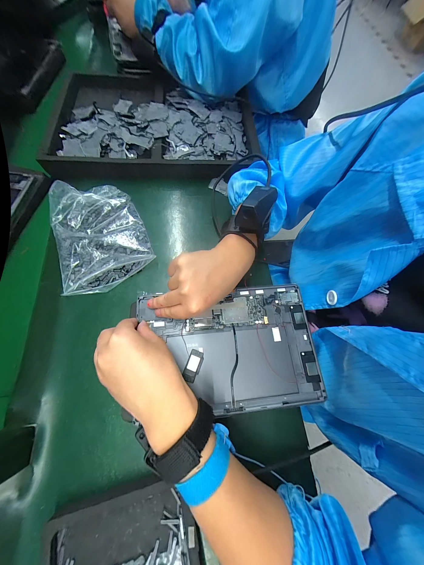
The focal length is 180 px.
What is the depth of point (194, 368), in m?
0.252
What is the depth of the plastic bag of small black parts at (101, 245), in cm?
32.4
